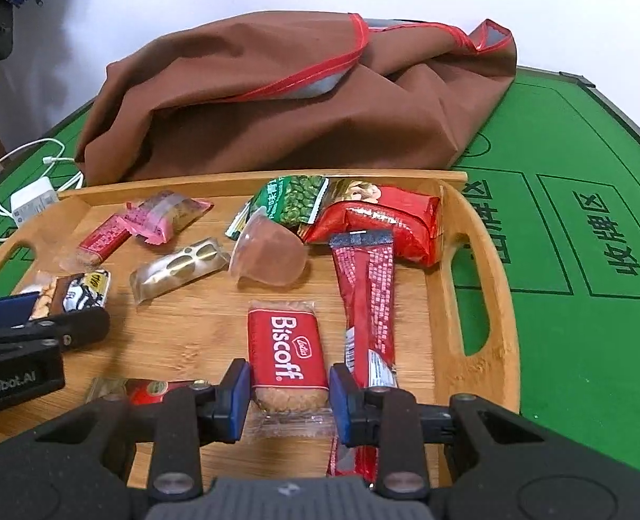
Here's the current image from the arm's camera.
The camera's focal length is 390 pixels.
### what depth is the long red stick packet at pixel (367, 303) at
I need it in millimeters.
192 millimeters.

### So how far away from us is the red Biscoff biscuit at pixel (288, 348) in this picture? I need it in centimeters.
15.5 centimeters.

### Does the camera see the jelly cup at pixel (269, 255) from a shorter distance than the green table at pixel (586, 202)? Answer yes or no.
yes

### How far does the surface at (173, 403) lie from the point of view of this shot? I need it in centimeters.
Roughly 8.4 centimeters.

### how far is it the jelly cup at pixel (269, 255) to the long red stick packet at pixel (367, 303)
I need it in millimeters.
Roughly 66 millimeters.

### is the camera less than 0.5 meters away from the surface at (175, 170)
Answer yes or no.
yes

